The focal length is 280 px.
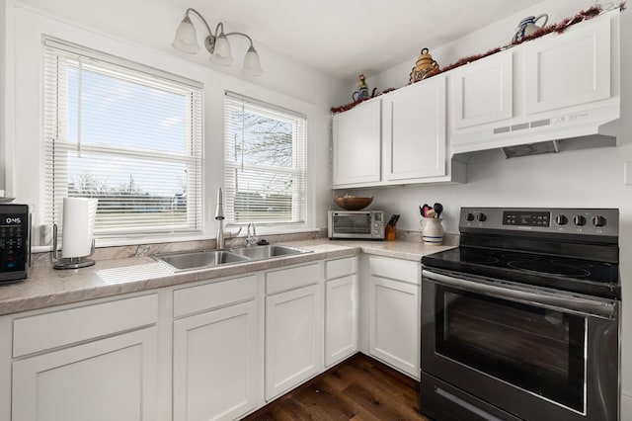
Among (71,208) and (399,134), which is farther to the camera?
(399,134)

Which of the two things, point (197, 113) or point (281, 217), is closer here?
point (197, 113)

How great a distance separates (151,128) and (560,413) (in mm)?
2613

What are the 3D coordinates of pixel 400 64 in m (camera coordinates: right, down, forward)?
(0.81, -1.40, 2.70)

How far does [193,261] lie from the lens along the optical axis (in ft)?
6.21

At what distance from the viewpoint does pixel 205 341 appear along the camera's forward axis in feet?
4.60

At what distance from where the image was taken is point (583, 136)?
1558 millimetres

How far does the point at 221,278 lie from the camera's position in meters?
1.45

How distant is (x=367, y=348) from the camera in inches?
85.8

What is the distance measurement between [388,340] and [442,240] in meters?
0.89

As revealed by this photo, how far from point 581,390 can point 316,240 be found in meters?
1.91

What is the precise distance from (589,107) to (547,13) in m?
0.87

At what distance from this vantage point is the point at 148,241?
178 cm

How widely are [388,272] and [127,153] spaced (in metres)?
1.88

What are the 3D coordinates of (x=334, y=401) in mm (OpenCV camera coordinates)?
(114, 1197, 1763)

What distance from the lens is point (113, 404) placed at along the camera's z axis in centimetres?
115

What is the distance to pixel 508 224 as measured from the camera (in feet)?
6.03

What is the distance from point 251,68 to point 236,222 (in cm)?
114

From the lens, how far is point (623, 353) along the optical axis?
160 cm

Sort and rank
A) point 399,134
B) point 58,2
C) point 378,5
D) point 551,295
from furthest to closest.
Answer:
1. point 399,134
2. point 378,5
3. point 58,2
4. point 551,295

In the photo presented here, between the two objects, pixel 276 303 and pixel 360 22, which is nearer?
pixel 276 303

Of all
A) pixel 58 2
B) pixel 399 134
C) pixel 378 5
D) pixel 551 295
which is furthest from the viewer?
pixel 399 134

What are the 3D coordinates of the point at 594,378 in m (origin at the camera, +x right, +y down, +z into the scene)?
(1.12, 0.67, 1.13)
